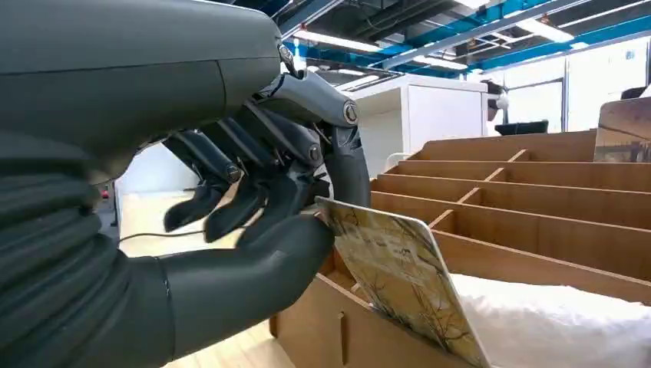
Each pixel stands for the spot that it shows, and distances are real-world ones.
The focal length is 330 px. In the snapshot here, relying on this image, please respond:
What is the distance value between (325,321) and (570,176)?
0.147 metres

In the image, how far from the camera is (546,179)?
181mm

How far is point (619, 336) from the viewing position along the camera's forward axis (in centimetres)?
8.2

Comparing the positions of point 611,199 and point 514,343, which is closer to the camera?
point 514,343

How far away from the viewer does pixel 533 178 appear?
0.615 feet

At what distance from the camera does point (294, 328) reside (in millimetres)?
201

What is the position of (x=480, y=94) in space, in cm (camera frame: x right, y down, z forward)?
(27.3, -16.6, 59.4)

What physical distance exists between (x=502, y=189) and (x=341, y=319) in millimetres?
113

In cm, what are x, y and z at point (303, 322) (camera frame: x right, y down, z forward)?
(-1.5, 7.8, 18.6)

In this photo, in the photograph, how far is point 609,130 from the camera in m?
0.176

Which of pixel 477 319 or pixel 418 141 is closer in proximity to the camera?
pixel 477 319

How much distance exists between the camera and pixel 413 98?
512 millimetres

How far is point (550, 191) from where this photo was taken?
0.160 meters

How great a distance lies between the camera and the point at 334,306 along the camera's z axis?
152mm

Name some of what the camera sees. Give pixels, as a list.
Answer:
- card (403, 287)

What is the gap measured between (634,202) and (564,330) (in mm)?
81

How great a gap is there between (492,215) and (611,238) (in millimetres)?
48

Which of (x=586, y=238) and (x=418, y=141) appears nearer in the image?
(x=586, y=238)
